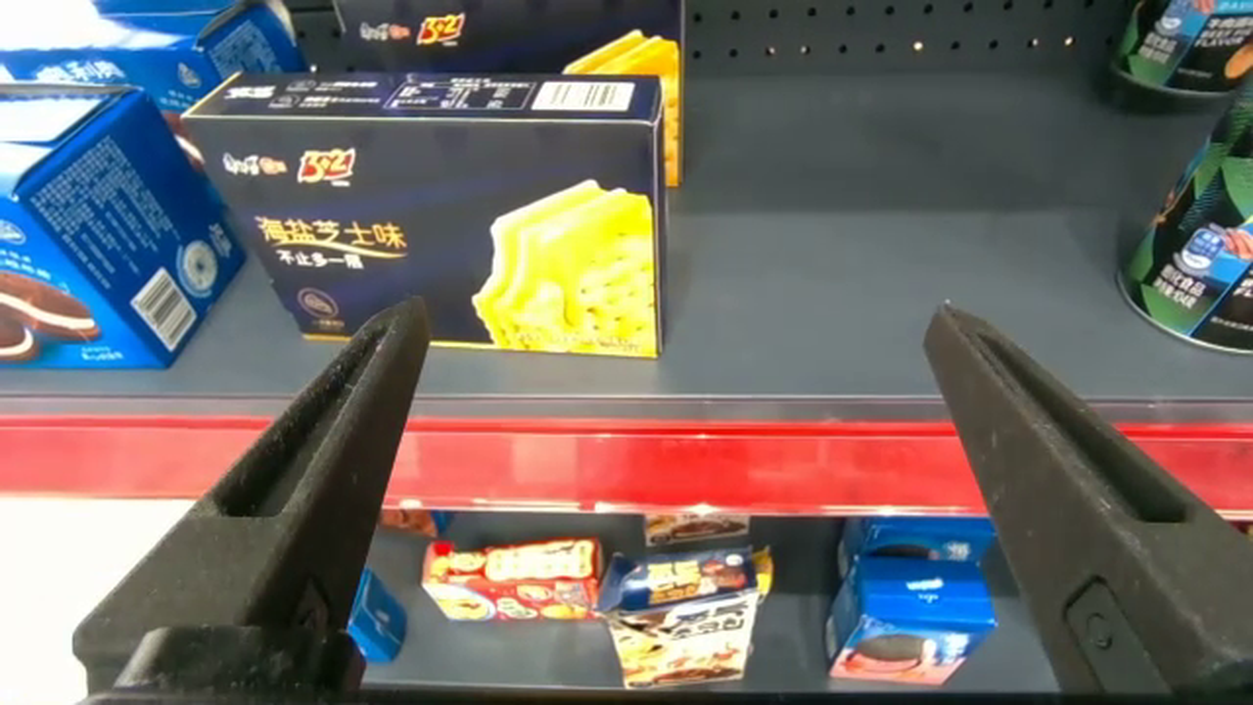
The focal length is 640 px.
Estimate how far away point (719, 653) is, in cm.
51.8
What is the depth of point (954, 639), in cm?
47.8
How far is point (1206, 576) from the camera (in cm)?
6.9
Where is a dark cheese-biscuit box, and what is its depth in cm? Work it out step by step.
Position in the image: (461, 216)
Opposite edges: (232, 209), (664, 217)
Size in pixels = √((664 − 232)² + (217 − 209)²) = 432 px
True size ≈ 15.8 cm
Distance = focal length × true size / size in pixels = 640 × 15.8 / 432 = 23.4 cm
